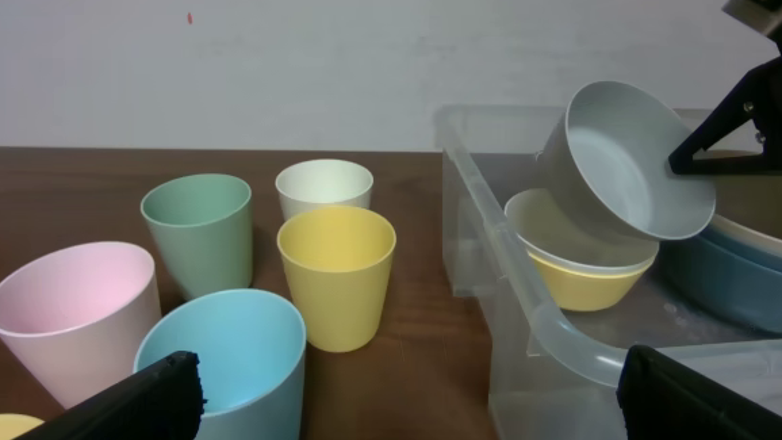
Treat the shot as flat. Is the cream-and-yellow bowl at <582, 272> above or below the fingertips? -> above
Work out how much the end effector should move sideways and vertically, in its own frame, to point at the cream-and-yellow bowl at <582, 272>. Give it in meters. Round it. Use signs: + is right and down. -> [0.12, 0.09]
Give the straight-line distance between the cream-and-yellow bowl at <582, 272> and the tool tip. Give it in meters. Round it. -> 0.22
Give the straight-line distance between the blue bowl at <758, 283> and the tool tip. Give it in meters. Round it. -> 0.31
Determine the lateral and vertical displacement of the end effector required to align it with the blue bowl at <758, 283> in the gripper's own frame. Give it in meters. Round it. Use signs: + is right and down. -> [0.24, 0.10]
